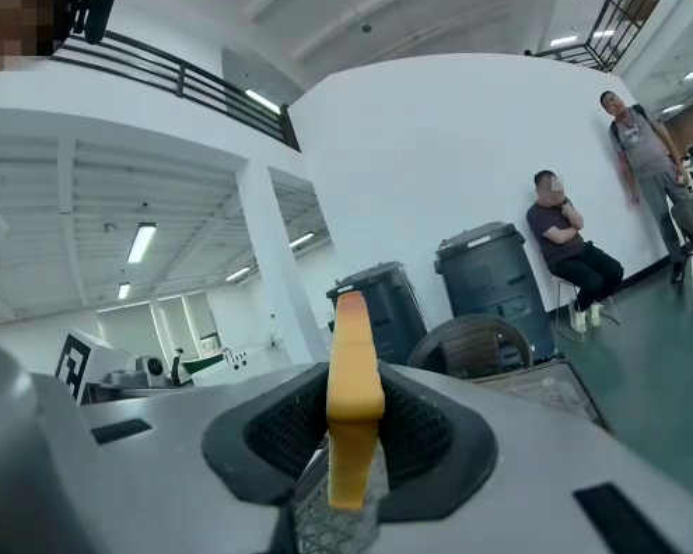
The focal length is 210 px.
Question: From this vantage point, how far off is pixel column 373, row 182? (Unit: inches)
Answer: 83.0 in

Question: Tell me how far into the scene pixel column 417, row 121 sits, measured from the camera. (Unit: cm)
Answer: 177.9 cm

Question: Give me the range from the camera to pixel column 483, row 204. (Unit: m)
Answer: 1.662 m

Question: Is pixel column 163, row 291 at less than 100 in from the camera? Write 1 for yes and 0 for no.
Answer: 0

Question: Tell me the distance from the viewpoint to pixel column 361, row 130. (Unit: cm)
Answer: 206.2 cm

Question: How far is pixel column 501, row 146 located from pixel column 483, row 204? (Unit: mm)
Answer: 611 mm

